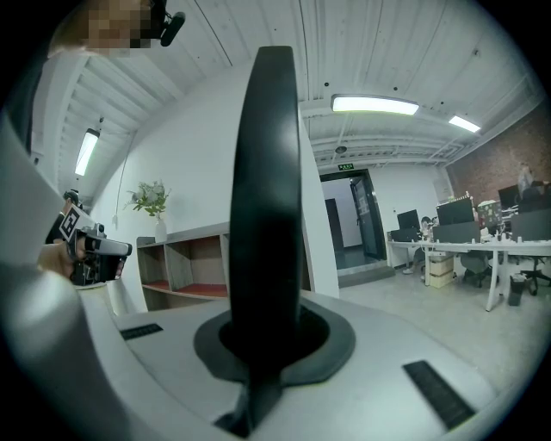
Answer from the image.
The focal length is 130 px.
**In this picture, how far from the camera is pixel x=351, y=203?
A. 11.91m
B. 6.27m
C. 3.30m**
C.

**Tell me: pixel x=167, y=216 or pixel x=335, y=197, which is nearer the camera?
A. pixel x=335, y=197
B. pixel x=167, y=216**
B.

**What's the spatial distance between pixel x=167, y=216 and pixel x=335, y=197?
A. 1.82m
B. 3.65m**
B.

